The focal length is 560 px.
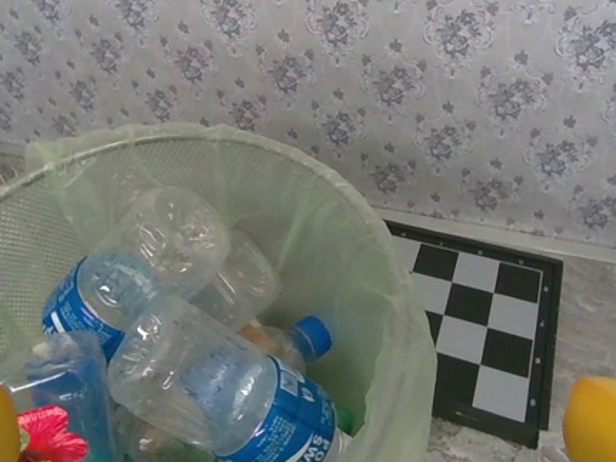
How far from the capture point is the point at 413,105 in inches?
22.98

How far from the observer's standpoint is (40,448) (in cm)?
27.7

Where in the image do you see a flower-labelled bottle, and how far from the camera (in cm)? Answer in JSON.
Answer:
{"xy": [56, 456], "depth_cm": 28.1}

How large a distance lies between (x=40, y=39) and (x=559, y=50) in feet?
1.929

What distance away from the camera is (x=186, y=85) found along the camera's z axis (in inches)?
25.70

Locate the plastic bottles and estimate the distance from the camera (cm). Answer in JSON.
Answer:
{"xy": [219, 391], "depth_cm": 30.2}

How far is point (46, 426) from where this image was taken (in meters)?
0.279

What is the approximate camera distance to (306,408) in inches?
12.47

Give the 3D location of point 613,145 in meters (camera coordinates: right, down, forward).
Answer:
(0.299, -0.085, 0.551)

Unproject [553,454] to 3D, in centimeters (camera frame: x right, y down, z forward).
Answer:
(20.6, 18.6, 48.5)

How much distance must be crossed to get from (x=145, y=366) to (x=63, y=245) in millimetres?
120

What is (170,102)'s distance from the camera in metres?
0.682

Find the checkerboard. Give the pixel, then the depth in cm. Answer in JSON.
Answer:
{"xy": [490, 342], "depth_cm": 51.3}

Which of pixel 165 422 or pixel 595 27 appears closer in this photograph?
pixel 165 422

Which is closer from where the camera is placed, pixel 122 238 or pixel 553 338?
pixel 122 238

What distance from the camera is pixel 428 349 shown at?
9.54 inches

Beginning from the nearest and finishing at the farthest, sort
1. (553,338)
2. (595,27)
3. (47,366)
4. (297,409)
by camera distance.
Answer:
(47,366)
(297,409)
(595,27)
(553,338)

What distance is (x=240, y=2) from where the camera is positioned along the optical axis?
0.551m

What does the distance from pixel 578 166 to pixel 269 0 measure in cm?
35.8

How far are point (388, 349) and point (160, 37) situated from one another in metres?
0.502
